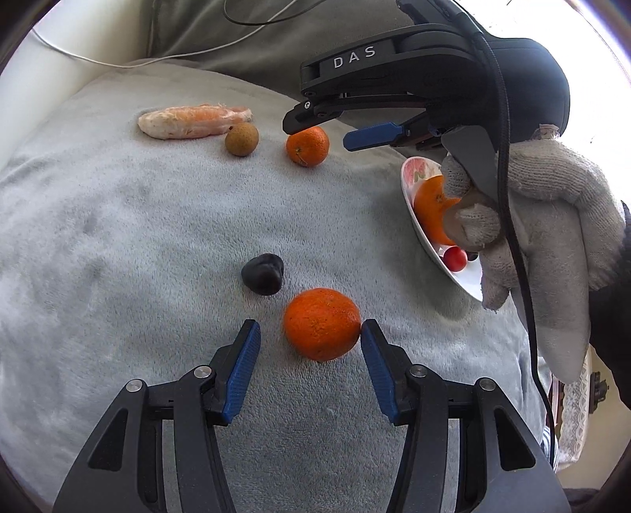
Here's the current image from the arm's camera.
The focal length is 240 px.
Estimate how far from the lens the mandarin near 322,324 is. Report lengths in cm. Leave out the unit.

11.2

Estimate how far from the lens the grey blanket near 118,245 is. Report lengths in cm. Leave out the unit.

11.1

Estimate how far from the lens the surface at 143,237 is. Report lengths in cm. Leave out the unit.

12.1

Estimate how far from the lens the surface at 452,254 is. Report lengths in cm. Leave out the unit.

20.6

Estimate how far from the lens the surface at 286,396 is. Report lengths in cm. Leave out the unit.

11.4

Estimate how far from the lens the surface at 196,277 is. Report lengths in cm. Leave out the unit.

12.6

